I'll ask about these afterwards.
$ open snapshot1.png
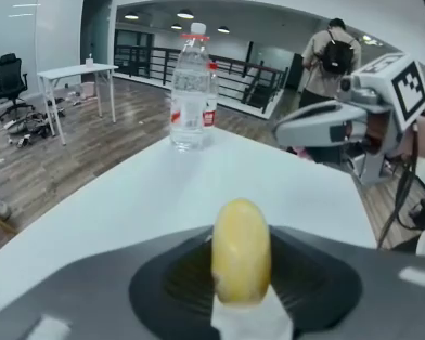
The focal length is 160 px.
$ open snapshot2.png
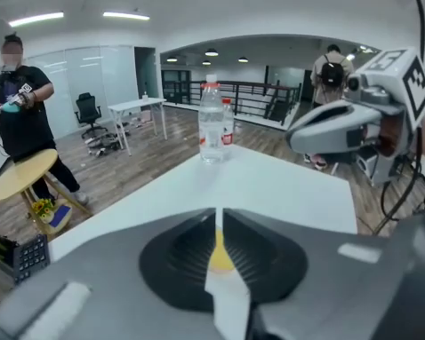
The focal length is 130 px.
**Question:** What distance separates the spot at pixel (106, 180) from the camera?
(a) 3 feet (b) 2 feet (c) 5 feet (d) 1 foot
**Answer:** (c) 5 feet

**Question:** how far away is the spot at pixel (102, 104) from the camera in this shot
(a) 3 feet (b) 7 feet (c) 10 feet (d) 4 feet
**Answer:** (c) 10 feet

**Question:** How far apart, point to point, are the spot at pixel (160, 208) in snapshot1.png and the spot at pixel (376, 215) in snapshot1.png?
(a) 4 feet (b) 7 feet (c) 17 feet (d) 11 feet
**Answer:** (b) 7 feet

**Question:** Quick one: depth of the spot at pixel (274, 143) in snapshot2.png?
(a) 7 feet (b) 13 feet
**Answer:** (a) 7 feet

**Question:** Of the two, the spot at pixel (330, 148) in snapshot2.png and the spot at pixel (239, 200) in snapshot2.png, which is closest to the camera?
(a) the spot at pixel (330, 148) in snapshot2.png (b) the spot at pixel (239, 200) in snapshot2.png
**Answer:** (a) the spot at pixel (330, 148) in snapshot2.png

